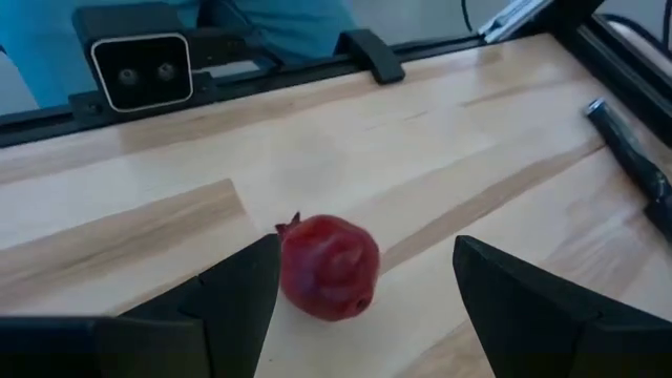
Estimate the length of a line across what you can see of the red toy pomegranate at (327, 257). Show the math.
Actual size ≈ 4.5 cm
Edges: (327, 215), (327, 320)
Size in the image = 320 - 215 = 105 px
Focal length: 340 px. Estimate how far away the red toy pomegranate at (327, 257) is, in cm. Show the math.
Depth = focal length × actual size / size in the image = 340 × 4.5 / 105 = 14.6 cm
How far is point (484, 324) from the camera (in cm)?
8.8
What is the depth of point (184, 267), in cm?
15.8
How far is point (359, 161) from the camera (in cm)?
21.8
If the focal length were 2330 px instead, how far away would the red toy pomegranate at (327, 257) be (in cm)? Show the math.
Depth = focal length × actual size / size in the image = 2330 × 4.5 / 105 = 99.9 cm
